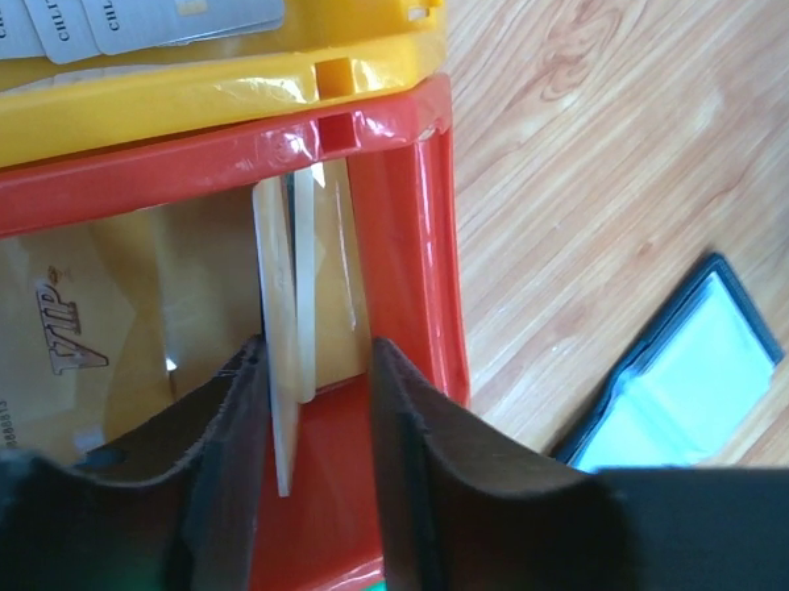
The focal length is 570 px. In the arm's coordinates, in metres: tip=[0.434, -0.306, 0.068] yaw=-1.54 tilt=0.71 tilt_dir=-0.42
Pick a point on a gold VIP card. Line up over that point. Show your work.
Gold VIP card: at (58, 316)
Where the gripper would land: (272, 299)
Gap right in the image ≈ -0.065 m
Gap up in the image ≈ 0.002 m
Image right, in the arm's axes = (cos(yaw), sin(yaw)) = (cos(-1.54), sin(-1.54)) = (0.031, -1.000)
Image up, in the arm's axes = (-sin(yaw), cos(yaw)) = (1.000, 0.031)
Move = gap right × image right + gap up × image up = -0.065 × (0.031, -1.000) + 0.002 × (1.000, 0.031) = (0.000, 0.065) m
New position = tip + move = (0.434, -0.306) + (0.000, 0.065) = (0.434, -0.241) m
Length of the move = √(0.000² + 0.065²) = 0.065 m
Already lined up (within 0.02 m)? 0.065 ≥ 0.02, so no
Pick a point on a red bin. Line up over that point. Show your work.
Red bin: at (152, 177)
Where the gripper would land: (272, 299)
Gap right in the image ≈ -0.042 m
Gap up in the image ≈ 0.047 m
Image right, in the arm's axes = (cos(yaw), sin(yaw)) = (cos(-1.54), sin(-1.54)) = (0.031, -1.000)
Image up, in the arm's axes = (-sin(yaw), cos(yaw)) = (1.000, 0.031)
Move = gap right × image right + gap up × image up = -0.042 × (0.031, -1.000) + 0.047 × (1.000, 0.031) = (0.046, 0.043) m
New position = tip + move = (0.434, -0.306) + (0.046, 0.043) = (0.480, -0.263) m
Length of the move = √(0.046² + 0.043²) = 0.063 m
Already lined up (within 0.02 m)? 0.063 ≥ 0.02, so no
